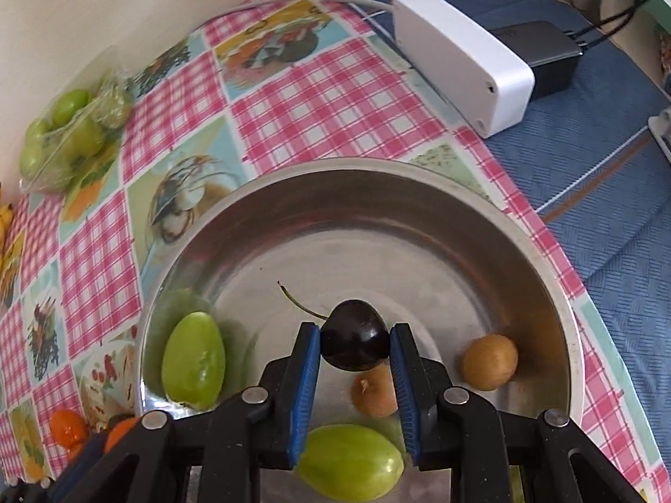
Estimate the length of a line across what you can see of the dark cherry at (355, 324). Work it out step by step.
True span ≈ 2.8 cm
Opposite edges: (355, 299), (355, 371)
Apparent span = 371 − 299 = 72 px
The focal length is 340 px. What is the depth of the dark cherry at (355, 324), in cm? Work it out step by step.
Distance from the camera = focal length × true span ÷ apparent span = 340 × 2.8 ÷ 72 = 13.2 cm
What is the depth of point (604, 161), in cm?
16.8
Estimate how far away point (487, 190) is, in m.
0.18
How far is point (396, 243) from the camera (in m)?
0.18
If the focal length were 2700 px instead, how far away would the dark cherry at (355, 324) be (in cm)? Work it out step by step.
Distance from the camera = focal length × true span ÷ apparent span = 2700 × 2.8 ÷ 72 = 105.0 cm
